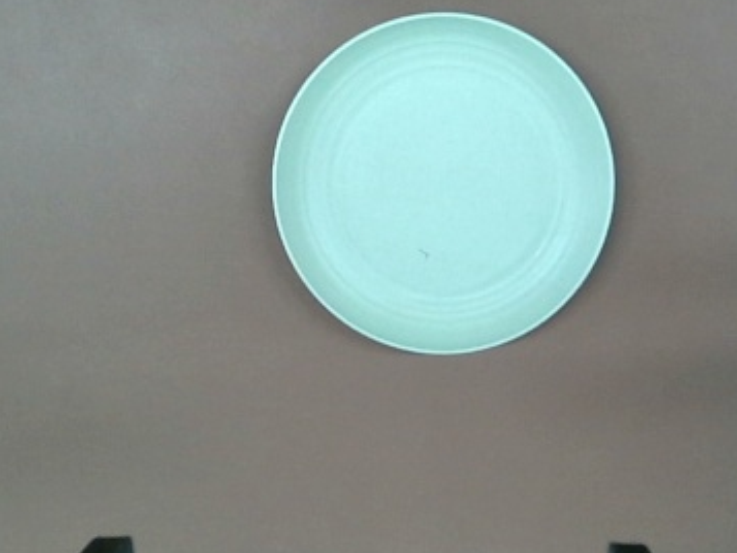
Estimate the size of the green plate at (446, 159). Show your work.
Real size ≈ 22.8 cm
Edges: (442, 13), (442, 353)
Size in pixels = 353 − 13 = 340 px
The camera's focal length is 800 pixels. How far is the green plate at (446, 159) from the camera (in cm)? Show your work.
Distance = focal length × real size / size in pixels = 800 × 22.8 / 340 = 53.6 cm
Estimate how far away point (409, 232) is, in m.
0.552
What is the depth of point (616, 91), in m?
0.536
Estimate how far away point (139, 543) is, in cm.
60.7
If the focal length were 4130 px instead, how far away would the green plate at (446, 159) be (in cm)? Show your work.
Distance = focal length × real size / size in pixels = 4130 × 22.8 / 340 = 277.0 cm
